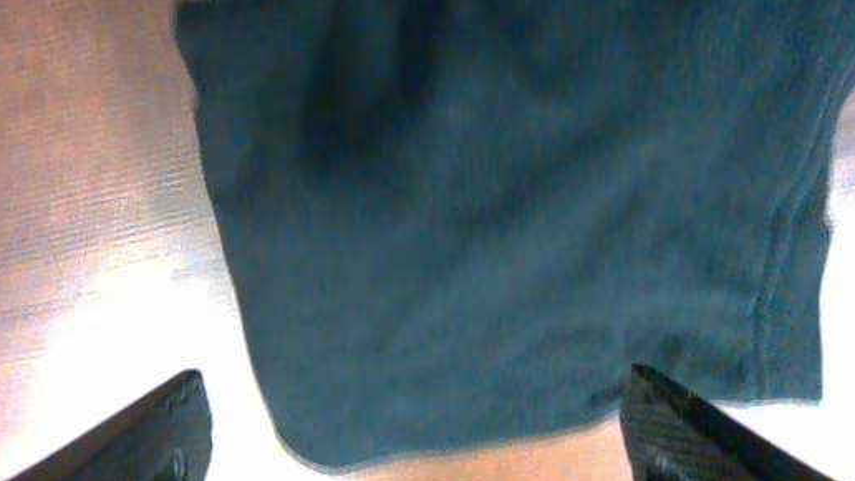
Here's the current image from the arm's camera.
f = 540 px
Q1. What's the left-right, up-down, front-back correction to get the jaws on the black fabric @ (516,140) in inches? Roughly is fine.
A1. right 1, up 1 and forward 4

